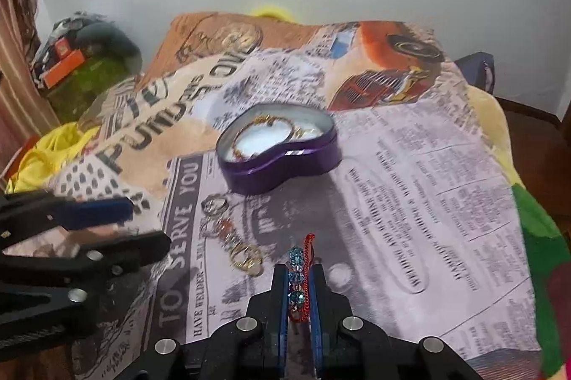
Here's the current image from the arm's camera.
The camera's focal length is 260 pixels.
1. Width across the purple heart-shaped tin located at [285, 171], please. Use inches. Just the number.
3.8
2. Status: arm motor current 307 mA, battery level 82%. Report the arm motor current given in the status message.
The arm motor current is 307 mA.
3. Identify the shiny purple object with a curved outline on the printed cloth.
It is an open heart-shaped tin with jewellery inside.
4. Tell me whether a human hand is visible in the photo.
No, there is no human hand visible in the photo.
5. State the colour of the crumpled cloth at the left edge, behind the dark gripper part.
The crumpled cloth is yellow.
